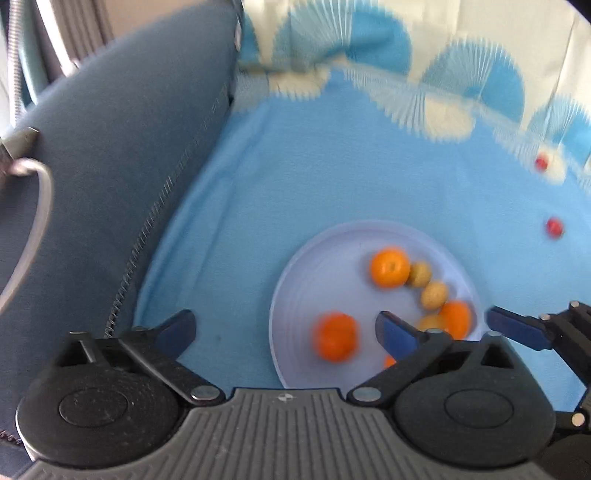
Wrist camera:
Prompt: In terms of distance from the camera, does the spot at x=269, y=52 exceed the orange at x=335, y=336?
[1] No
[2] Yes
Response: [2] Yes

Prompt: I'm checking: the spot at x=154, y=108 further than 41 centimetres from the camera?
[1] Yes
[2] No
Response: [2] No

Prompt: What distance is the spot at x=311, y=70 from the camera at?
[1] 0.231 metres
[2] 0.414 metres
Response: [2] 0.414 metres

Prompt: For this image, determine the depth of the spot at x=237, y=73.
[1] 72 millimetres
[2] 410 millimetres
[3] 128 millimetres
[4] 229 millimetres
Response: [2] 410 millimetres

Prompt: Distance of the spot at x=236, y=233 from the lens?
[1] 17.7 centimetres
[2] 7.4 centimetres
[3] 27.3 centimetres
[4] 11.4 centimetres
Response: [3] 27.3 centimetres

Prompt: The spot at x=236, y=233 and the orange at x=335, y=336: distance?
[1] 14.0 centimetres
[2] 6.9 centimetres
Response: [1] 14.0 centimetres

